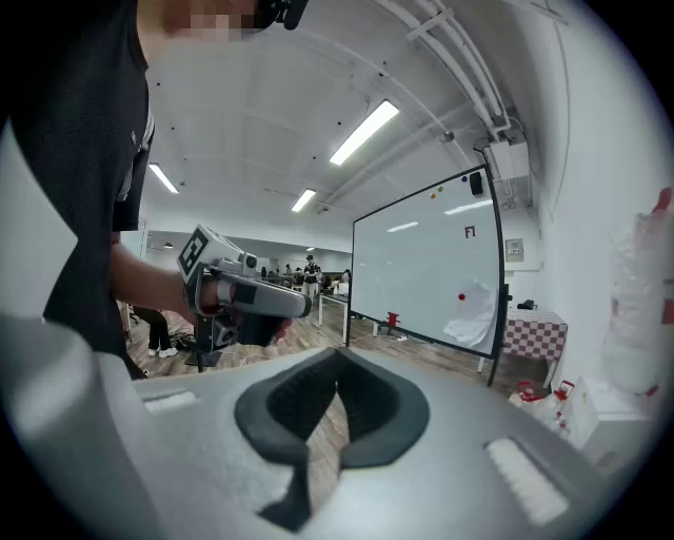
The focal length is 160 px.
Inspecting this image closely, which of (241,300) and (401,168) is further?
(401,168)

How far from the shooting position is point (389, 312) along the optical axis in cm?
109.5

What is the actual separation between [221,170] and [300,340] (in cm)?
457.7

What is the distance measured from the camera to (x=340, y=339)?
9.433 ft

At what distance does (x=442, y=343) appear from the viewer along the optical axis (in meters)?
0.71

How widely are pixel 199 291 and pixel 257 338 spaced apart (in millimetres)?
91

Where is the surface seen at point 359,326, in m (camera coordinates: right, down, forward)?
(0.521, 1.374, 3.649)

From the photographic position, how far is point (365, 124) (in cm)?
144.2

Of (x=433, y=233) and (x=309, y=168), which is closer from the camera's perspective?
(x=433, y=233)

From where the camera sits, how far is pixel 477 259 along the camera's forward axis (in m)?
0.60

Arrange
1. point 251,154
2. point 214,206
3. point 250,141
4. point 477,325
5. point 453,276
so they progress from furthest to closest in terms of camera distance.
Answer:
point 214,206
point 251,154
point 250,141
point 453,276
point 477,325

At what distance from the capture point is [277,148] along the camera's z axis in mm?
2797

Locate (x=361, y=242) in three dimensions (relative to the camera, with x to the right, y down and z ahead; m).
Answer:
(0.226, -0.253, 1.476)

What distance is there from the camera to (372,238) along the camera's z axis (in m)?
1.33

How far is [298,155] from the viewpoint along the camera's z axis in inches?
119.35

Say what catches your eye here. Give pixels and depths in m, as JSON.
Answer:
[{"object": "paper", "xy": [477, 315], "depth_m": 0.571}]

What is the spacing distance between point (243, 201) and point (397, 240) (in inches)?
180.07

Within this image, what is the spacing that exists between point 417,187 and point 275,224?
4.06 m
